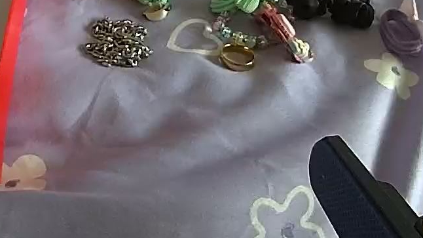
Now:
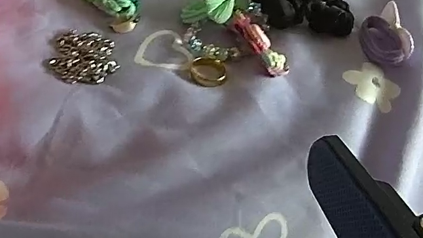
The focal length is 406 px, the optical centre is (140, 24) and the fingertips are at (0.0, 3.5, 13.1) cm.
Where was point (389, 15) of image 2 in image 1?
[408, 8]
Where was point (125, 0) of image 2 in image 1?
out of view
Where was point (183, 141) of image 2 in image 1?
[214, 120]
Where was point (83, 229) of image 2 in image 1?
[120, 199]
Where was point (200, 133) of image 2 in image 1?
[231, 113]
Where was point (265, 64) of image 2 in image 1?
[291, 51]
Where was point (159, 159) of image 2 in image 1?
[192, 136]
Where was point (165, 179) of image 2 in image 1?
[197, 154]
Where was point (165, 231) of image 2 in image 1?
[198, 201]
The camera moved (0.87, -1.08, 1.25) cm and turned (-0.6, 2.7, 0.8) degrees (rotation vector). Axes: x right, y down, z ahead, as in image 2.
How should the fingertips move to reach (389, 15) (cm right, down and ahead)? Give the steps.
In image 1: (408, 8)
Lens distortion: too large to triangulate
Depth by eye ~ 25.5 cm
Right of the camera ~ 18.2 cm
Down from the camera ~ -0.6 cm
Offset = (right, down, depth) - fingertips = (18.2, -0.6, 25.5) - (0.0, 3.5, 13.1) = (18.2, -4.1, 12.4) cm
Between the fingers? no
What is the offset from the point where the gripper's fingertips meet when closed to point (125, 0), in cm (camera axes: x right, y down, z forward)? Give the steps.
In image 1: out of view, so can't triangulate
Depth by eye ~ 27.4 cm
Right of the camera = (x - centre x) * depth / focal length = (125 - 140) * 27.4 / 406 = -1.0 cm
Down from the camera = (y - centre y) * depth / focal length = (0 - 24) * 27.4 / 406 = -1.6 cm
Offset = (right, down, depth) - fingertips = (-1.0, -1.6, 27.4) - (0.0, 3.5, 13.1) = (-1.0, -5.1, 14.3) cm
Between the fingers? no
